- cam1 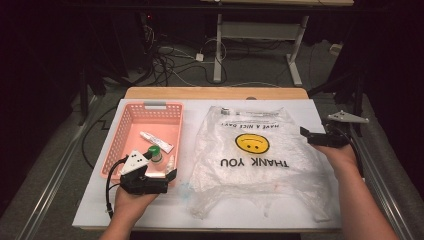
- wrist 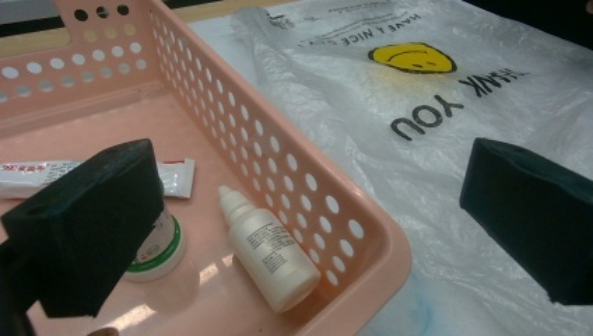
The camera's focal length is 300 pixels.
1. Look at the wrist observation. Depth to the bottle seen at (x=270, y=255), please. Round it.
16 cm
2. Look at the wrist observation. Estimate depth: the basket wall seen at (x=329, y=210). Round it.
14 cm
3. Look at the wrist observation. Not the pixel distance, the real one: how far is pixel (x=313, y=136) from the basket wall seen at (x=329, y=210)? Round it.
13 cm
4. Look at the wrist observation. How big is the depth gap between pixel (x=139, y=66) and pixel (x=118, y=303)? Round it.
11 cm
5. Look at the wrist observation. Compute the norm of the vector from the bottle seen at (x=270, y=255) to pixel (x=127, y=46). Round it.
22 cm
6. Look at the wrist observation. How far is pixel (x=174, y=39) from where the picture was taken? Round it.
22 cm
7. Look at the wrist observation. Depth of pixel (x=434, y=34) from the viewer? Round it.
41 cm
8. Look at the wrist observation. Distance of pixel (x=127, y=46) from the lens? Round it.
26 cm
